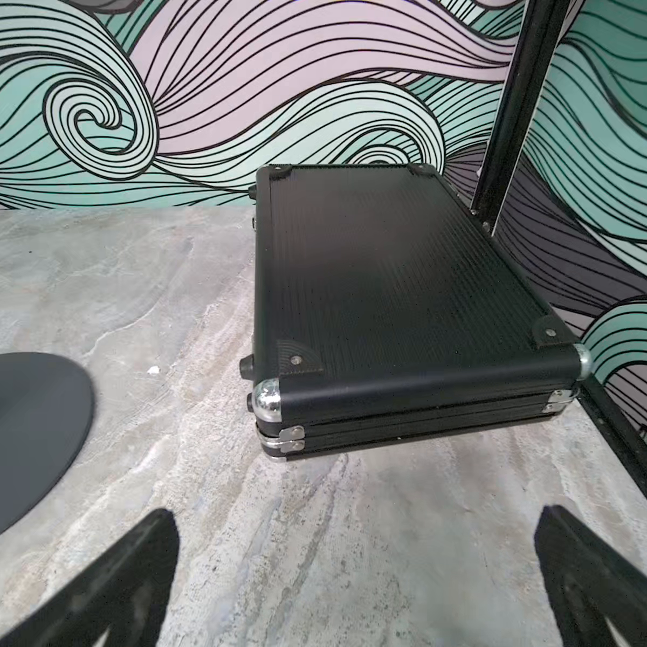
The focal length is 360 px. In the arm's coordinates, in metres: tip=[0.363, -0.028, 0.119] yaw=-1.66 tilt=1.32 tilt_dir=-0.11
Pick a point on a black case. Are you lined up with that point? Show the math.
Black case: at (394, 291)
Going straight down, the gripper lands at: (331, 637)
Error right in the picture: about 0.037 m
Error up in the picture: about 0.182 m
Picture right, in the arm's axes = (cos(yaw), sin(yaw)) = (cos(-1.66), sin(-1.66)) = (-0.089, -0.996)
Picture up, in the arm's axes = (-sin(yaw), cos(yaw)) = (0.996, -0.089)
Move = error right * picture right + error up * picture up = 0.037 * (-0.089, -0.996) + 0.182 * (0.996, -0.089) = (0.178, -0.053) m
New position = tip + move = (0.363, -0.028) + (0.178, -0.053) = (0.541, -0.081) m
Length of the move = sqrt(0.178^2 + (-0.053)^2) = 0.186 m
Lined up (within 0.02 m)? 0.186 >= 0.02, so no
